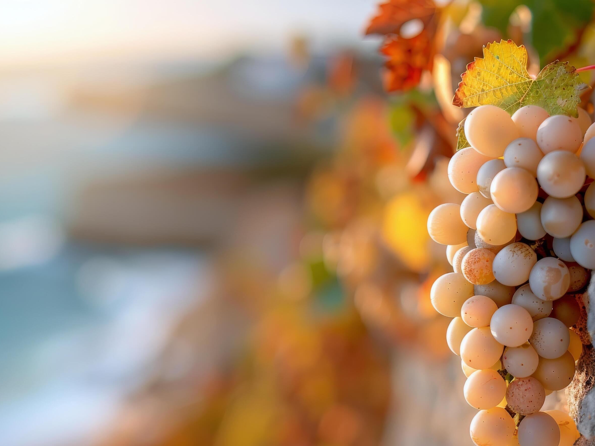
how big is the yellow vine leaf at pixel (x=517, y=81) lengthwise 4.7 cm
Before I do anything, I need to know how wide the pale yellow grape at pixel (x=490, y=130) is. 1.8 cm
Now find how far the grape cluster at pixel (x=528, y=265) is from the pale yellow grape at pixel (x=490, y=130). 5.1 cm
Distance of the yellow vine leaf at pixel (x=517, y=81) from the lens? 21.4 cm
